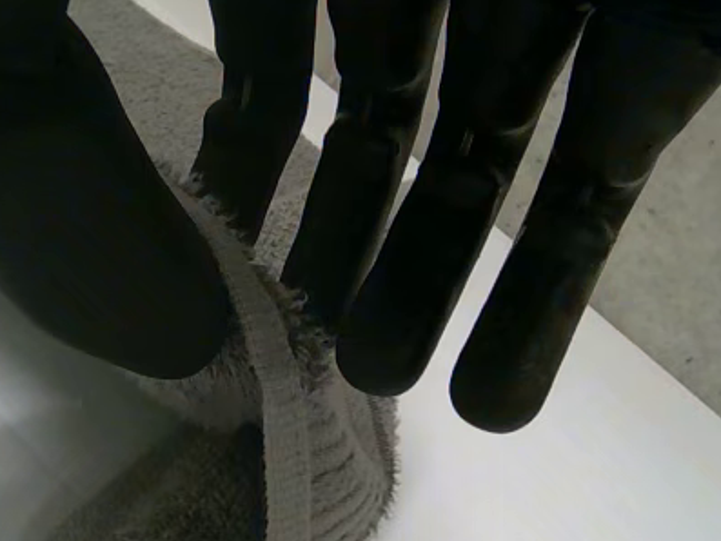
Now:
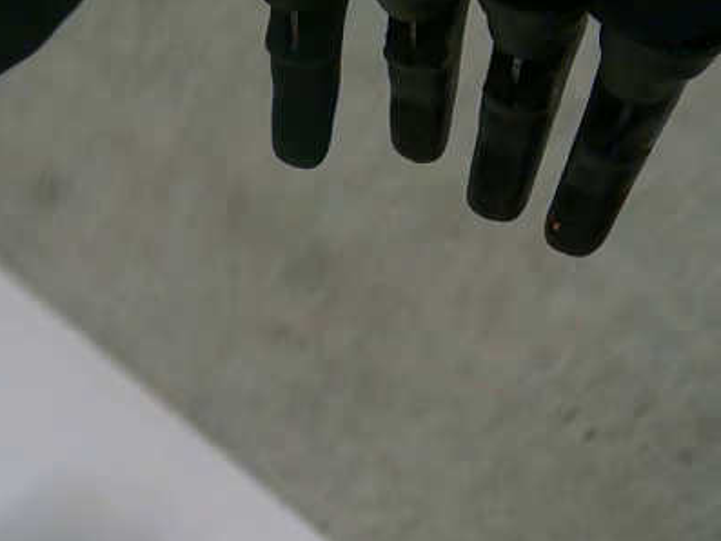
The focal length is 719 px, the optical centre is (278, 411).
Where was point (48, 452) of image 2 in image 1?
[610, 393]
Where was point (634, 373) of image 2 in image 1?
out of view
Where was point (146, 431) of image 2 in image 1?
[656, 384]
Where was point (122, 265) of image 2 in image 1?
[626, 230]
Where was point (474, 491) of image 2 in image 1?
out of view
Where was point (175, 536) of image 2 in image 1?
[717, 479]
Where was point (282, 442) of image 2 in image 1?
out of view
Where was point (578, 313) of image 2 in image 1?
out of view
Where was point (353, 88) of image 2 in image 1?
out of view
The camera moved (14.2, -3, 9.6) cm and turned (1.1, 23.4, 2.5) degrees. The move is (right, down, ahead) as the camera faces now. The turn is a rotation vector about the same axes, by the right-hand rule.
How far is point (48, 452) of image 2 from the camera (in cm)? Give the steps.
In image 1: (610, 393)
Lens distortion: small
Corrected for the turn = (610, 393) rotated by (-1.1, -23.4, -2.5) degrees = (295, 401)
Parallax in x = 295 - 48 = 247 px
Pixels from centre = 295 - 278 = 17 px
Depth = (focal length * move right - pixels from centre * move ahead) / parallax = (719 * 14.2 - 17 * 9.6) / 247 = (10209.8 - 163.2) / 247 = 10046.6 / 247 = 40.7 cm
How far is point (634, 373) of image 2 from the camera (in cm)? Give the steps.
In image 1: out of view, so can't triangulate
Depth: about 53.0 cm
